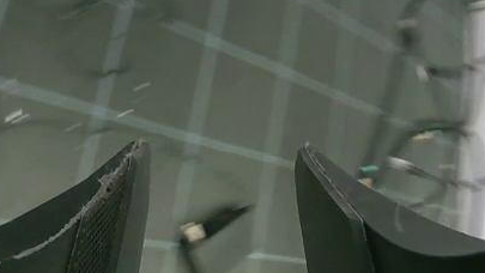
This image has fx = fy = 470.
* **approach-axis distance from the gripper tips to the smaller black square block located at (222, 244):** 4.0 in
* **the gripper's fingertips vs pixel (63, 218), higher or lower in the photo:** higher
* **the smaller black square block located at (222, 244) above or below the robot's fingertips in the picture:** below
